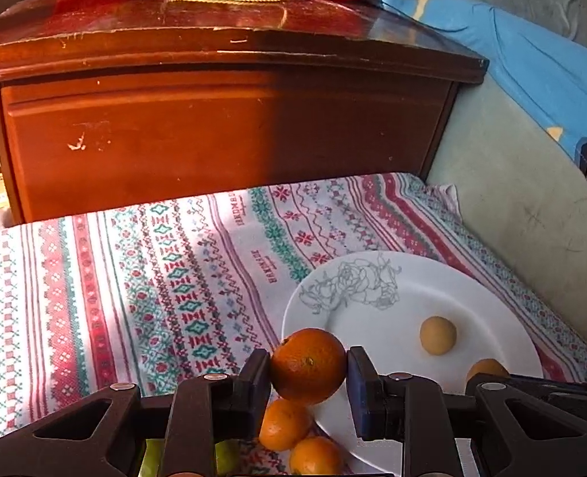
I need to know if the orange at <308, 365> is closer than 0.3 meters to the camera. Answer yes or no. Yes.
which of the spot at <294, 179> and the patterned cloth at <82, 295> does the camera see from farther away The spot at <294, 179> sits farther back.
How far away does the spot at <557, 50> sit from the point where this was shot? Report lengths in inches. Somewhere near 12.6 inches.
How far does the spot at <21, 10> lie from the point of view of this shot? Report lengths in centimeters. Roughly 33.1 centimeters.
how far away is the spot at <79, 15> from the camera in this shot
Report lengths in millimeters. Depth: 302 millimeters.
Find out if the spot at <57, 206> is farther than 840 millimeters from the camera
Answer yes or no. No.
